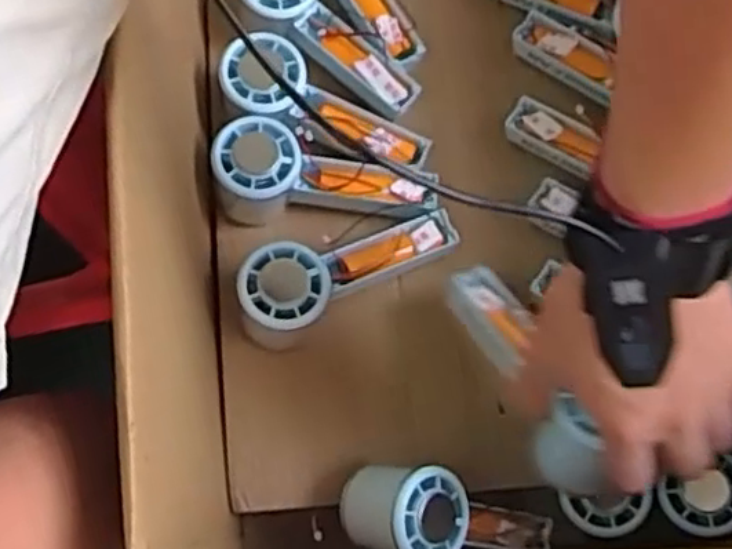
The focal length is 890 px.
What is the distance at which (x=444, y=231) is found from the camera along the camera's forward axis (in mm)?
605

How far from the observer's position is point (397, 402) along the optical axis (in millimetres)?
607

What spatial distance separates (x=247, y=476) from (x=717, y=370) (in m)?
0.299

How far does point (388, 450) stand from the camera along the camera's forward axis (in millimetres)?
594

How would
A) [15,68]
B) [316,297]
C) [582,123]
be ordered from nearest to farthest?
1. [15,68]
2. [316,297]
3. [582,123]

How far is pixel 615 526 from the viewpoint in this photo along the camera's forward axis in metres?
0.581

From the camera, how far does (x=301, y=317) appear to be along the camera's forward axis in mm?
552

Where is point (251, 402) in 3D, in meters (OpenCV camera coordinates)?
(-0.076, 0.085, 0.595)

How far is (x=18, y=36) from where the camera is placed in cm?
31.4

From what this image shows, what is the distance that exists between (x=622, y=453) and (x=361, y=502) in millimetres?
168

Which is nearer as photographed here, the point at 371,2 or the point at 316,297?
the point at 316,297

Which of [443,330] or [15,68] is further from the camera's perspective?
[443,330]

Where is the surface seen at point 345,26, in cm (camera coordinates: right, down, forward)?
(-1.5, -17.6, 63.7)

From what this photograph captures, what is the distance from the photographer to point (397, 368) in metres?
0.614

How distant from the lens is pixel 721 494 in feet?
1.902

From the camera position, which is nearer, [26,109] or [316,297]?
[26,109]

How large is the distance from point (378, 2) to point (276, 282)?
0.749 ft

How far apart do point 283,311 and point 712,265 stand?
25.9cm

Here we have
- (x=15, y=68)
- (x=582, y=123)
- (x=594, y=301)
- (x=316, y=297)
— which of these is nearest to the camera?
(x=15, y=68)

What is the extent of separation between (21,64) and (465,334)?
0.375 meters

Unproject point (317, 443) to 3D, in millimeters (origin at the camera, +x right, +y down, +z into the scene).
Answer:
(-32, 112, 593)

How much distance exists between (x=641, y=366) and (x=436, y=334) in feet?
0.815

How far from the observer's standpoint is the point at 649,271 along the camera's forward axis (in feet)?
1.148
